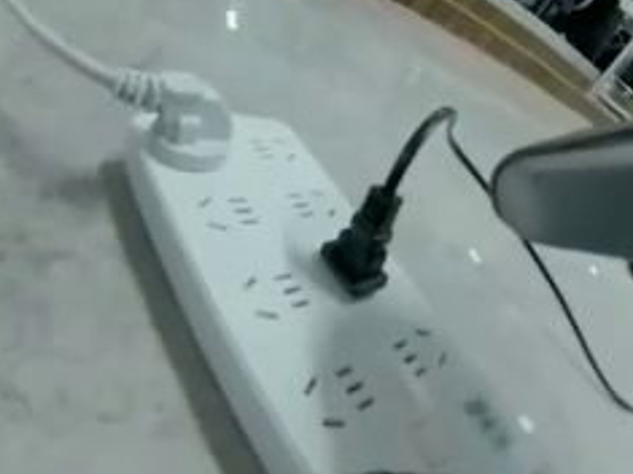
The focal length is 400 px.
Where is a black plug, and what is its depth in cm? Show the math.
Location: (351, 257)
Edge pixels: (340, 282), (399, 209)
Size in pixels = sqrt((399 - 340)**2 + (282 - 209)**2) = 94 px
Real size ~ 3.6 cm
Distance from the camera = focal length * real size / size in pixels = 400 * 3.6 / 94 = 15.3 cm
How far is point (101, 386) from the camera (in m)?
0.11
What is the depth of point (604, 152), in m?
0.09
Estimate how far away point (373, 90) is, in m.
0.44
